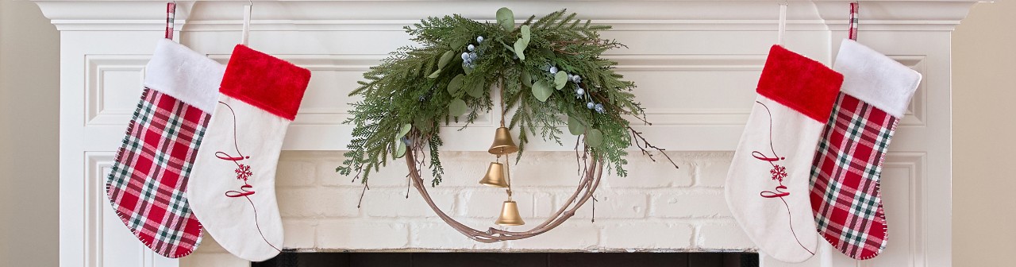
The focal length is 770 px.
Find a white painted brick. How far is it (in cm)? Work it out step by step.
Location: (646, 235)
Edge pixels: (601, 235), (691, 235)
Size in pixels = 691 - 601 = 90 px
Real size ≈ 21.3 cm
Distance from the camera = focal length * real size / size in pixels = 770 * 21.3 / 90 = 182.2 cm
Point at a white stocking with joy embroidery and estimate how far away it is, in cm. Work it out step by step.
Location: (246, 153)
Edge pixels: (232, 253), (262, 53)
Size in pixels = sqrt((262 - 232)^2 + (253 - 53)^2) = 202 px
Real size ≈ 44.2 cm
Distance from the camera = focal length * real size / size in pixels = 770 * 44.2 / 202 = 168.5 cm
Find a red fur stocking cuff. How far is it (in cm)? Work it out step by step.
Location: (265, 82)
Edge pixels: (227, 67), (303, 97)
Size in pixels = sqrt((303 - 227)^2 + (97 - 67)^2) = 82 px
Real size ≈ 17.9 cm
Distance from the camera = focal length * real size / size in pixels = 770 * 17.9 / 82 = 168.1 cm
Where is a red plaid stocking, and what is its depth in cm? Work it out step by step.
Location: (857, 150)
Edge pixels: (844, 252), (874, 52)
Size in pixels = sqrt((874 - 844)^2 + (252 - 52)^2) = 202 px
Real size ≈ 44.6 cm
Distance from the camera = focal length * real size / size in pixels = 770 * 44.6 / 202 = 170.0 cm
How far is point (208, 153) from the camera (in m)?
1.662
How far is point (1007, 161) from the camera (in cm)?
202.2
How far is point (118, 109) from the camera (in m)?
1.750
